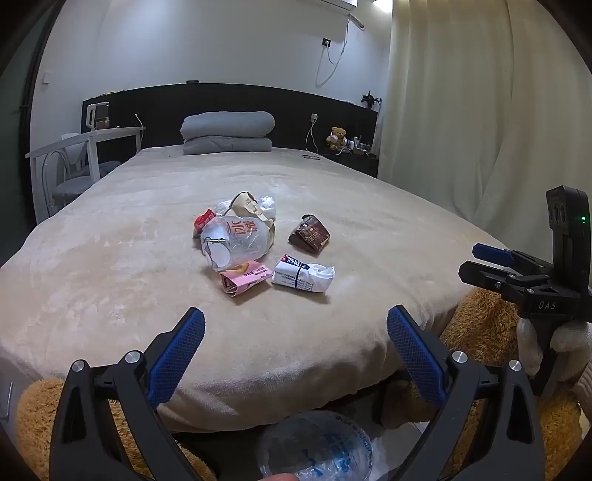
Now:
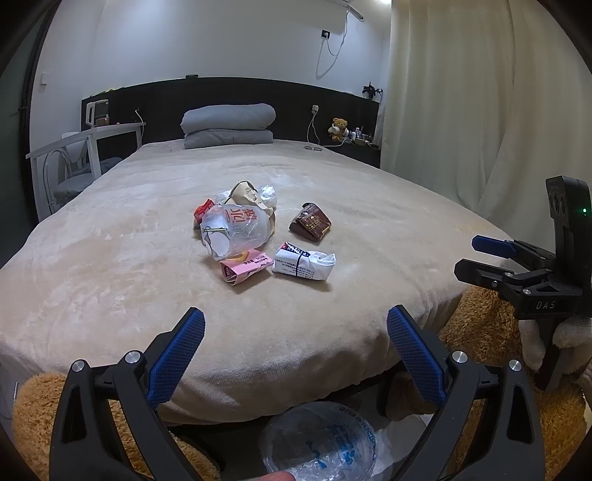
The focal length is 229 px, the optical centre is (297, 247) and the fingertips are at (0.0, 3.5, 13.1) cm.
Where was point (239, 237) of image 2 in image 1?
[240, 250]
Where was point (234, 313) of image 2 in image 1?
[234, 325]
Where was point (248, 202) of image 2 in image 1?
[249, 213]
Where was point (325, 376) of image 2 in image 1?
[323, 387]
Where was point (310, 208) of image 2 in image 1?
[309, 220]
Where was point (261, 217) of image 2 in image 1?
[262, 228]
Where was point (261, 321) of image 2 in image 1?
[260, 333]
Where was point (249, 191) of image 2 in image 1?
[250, 202]
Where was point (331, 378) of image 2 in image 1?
[329, 389]
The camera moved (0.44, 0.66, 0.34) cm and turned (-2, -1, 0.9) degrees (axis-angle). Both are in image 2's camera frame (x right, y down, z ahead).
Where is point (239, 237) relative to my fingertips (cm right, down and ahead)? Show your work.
Same point in image 1: (240, 250)
Lens distortion: small
With the camera's turn undone = (240, 250) rotated by (2, 1, -0.9) degrees = (244, 243)
Disparity in y = 243 - 237 = 6 px, too small to triangulate
Depth by eye ≈ 27.0 cm
Right of the camera = (x - centre x) · depth / focal length = (239 - 297) · 27.0 / 229 = -6.8 cm
Down from the camera = (y - centre y) · depth / focal length = (237 - 247) · 27.0 / 229 = -1.2 cm
From the fingertips = (right, down, depth) - fingertips = (-6.8, -1.2, 27.0) - (0.0, 3.5, 13.1) = (-6.8, -4.7, 13.9) cm
Would closing now pinch that exact spot? no
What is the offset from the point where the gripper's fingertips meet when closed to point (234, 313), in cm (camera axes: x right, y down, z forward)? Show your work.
Same point in image 1: (234, 325)
Lens distortion: small
With the camera's turn undone = (234, 325) rotated by (2, 1, -0.9) degrees = (240, 317)
Disparity in x = 240 - 234 = 6 px, too small to triangulate
Depth by eye ≈ 24.1 cm
Right of the camera ≈ -6.9 cm
Down from the camera ≈ 7.4 cm
From the fingertips = (right, down, depth) - fingertips = (-6.9, 7.4, 24.1) - (0.0, 3.5, 13.1) = (-6.9, 3.9, 11.0) cm
Would closing now pinch that exact spot? no
